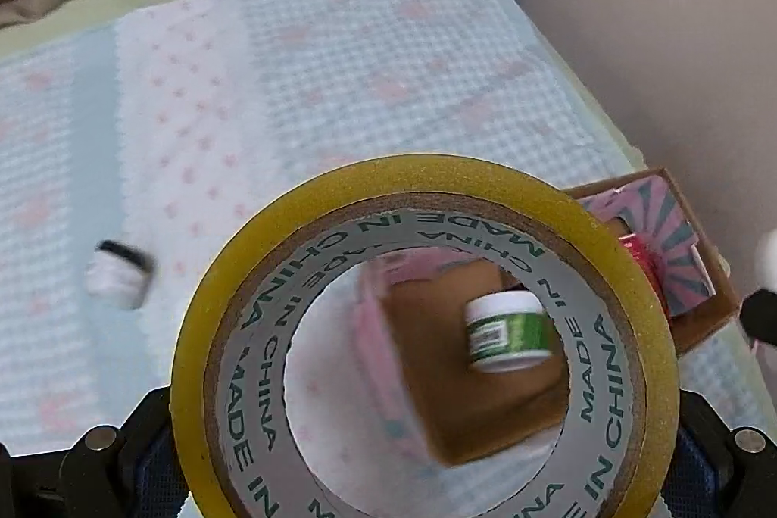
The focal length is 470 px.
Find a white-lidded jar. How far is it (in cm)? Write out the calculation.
Pixel: (504, 326)
Opposite edges: (503, 291), (512, 370)
Apparent size = sqrt((512 - 503)^2 + (370 - 291)^2) = 80 px
Real size: about 6.8 cm
Distance from the camera = focal length * real size / apparent size = 470 * 6.8 / 80 = 40.0 cm
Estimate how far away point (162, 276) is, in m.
0.383
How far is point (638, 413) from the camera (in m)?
0.079
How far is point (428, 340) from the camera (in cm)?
41.0
